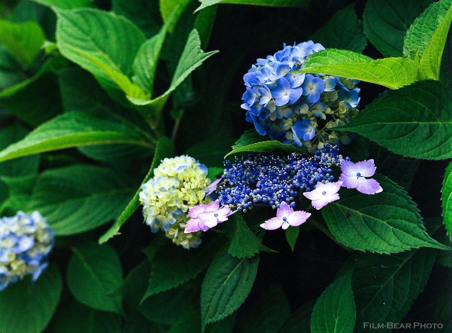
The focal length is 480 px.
In camera coordinates, the pink hydrangea floret seen at [206, 216] has a depth of 15.3 inches.
A ruler laid along the small blue flower cluster seen at [275, 177] would read about 4.1 inches.
Along the camera's viewing axis, the blue hydrangea flower head seen at [299, 99] is 15.4 inches out.
